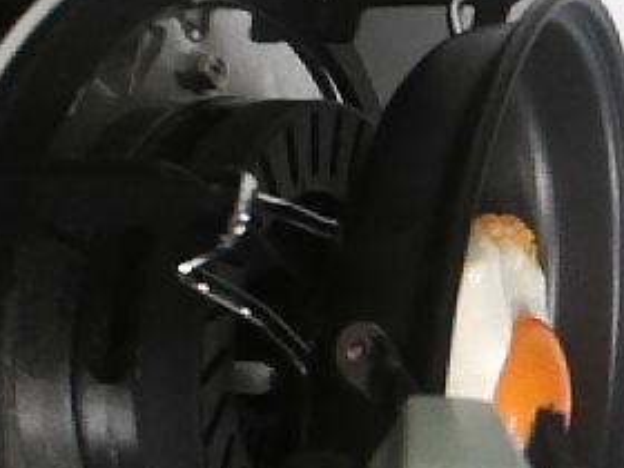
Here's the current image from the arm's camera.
### Tell me: the egg seen at (500, 288) or point (580, 264), which is nearer the camera?
the egg seen at (500, 288)

### Tell me: point (92, 85) or point (558, 431), which is nearer the camera?
point (558, 431)

### Camera distance of point (61, 339)?
20.7 centimeters

### I want to know how far point (39, 246) is from the camera.
20.0 centimeters

### Looking at this photo, what's the depth of point (99, 45)?
21.6 centimeters

